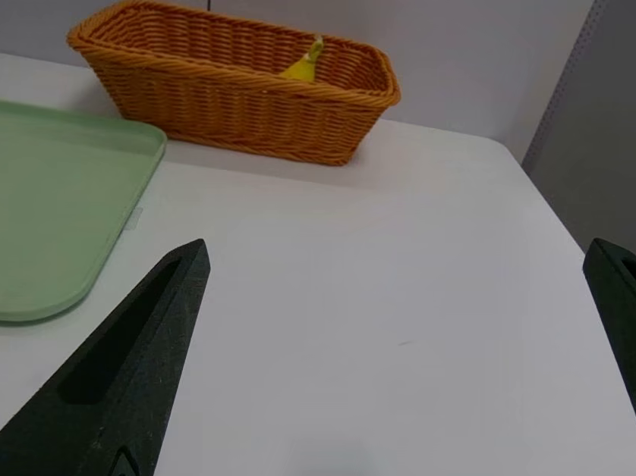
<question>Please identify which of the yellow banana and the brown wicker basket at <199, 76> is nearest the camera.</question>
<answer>the brown wicker basket</answer>
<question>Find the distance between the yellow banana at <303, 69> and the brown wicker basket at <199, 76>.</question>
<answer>0.138 m</answer>
